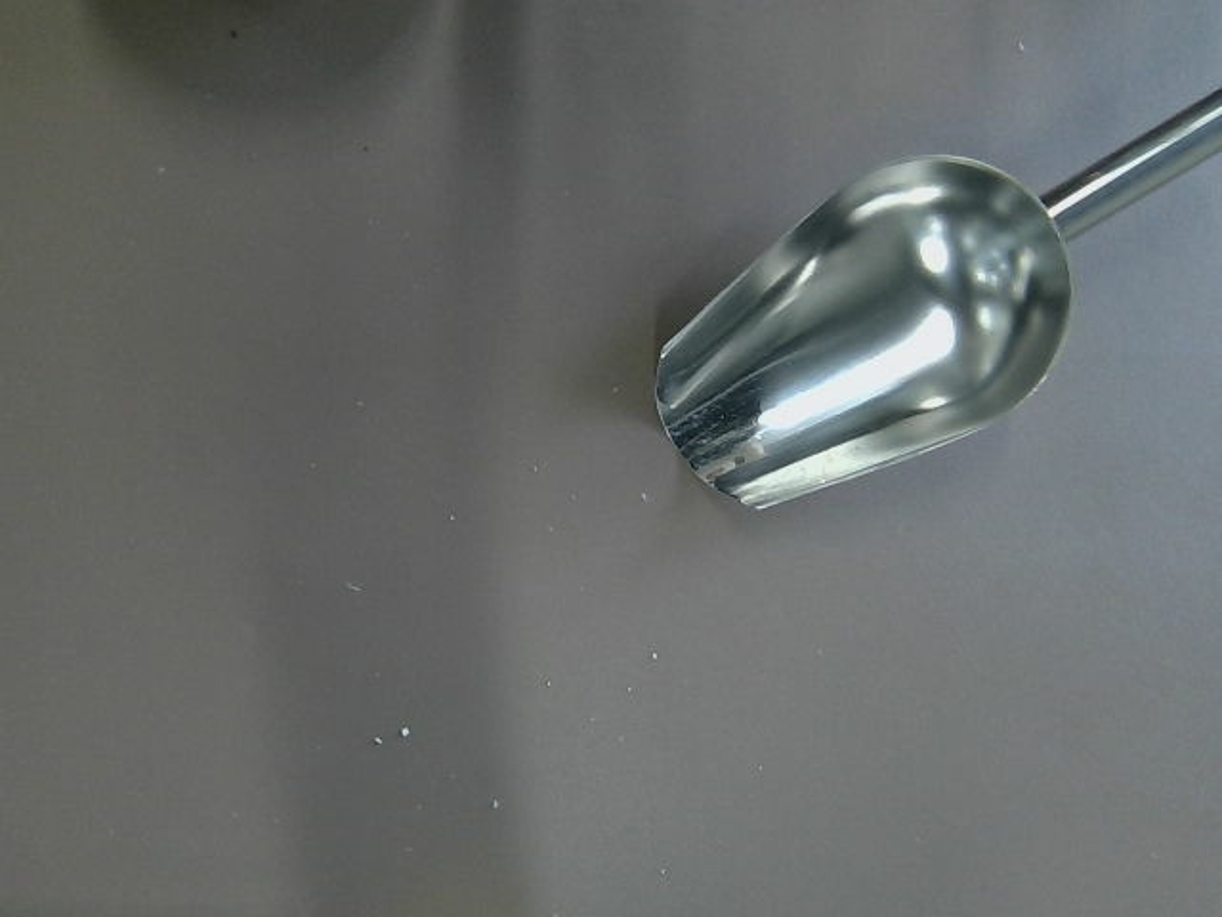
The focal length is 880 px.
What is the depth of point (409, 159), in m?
0.337
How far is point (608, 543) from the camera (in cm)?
34.5
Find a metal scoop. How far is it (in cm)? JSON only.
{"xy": [869, 323], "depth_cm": 31.9}
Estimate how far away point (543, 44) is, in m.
0.336
